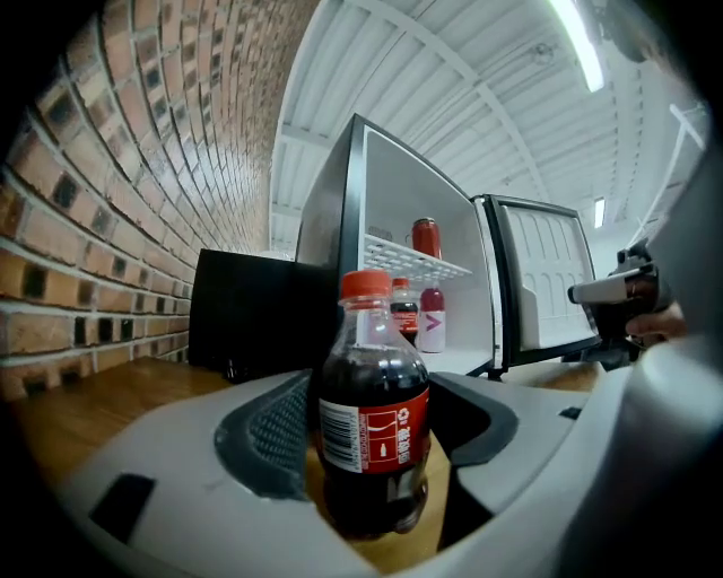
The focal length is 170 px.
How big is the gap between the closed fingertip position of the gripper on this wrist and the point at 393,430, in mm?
43

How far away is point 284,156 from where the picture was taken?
1.647m

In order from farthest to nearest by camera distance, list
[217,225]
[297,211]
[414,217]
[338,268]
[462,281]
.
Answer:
[297,211] > [217,225] > [414,217] > [462,281] > [338,268]

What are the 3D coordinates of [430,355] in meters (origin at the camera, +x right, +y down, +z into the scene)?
(0.161, 0.162, 0.375)

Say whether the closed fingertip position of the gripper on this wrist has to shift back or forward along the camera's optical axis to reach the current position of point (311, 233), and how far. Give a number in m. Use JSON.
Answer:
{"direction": "forward", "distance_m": 0.190}

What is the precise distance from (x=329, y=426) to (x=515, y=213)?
60.2cm

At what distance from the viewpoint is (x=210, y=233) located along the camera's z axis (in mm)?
599

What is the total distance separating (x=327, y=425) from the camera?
0.291 feet

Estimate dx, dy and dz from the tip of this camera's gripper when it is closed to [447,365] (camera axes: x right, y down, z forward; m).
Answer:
(0.165, 0.106, 0.200)

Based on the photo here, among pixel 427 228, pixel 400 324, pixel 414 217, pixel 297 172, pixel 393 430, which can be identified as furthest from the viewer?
pixel 297 172

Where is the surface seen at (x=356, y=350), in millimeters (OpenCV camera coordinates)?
(-4, 36, 94)

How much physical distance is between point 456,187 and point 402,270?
26.2 centimetres

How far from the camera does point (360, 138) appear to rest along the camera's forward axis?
0.676 feet

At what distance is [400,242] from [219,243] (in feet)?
2.983

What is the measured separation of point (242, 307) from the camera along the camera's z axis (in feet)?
1.374

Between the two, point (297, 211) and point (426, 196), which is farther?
point (297, 211)

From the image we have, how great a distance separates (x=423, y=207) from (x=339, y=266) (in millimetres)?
384

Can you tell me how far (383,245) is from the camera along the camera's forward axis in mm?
258

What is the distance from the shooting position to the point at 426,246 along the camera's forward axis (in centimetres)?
35.8

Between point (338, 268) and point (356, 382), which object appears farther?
point (338, 268)

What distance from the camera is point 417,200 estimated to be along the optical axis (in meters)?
0.404

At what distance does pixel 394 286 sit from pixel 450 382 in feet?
0.713

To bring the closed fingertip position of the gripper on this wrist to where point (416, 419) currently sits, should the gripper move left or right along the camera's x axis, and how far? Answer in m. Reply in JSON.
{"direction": "right", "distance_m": 0.023}

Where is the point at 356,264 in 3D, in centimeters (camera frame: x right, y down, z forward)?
(-0.7, -2.3, 17.0)

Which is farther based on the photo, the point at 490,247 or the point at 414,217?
the point at 414,217

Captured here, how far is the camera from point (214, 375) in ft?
0.926

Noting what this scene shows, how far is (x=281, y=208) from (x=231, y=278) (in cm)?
276.9
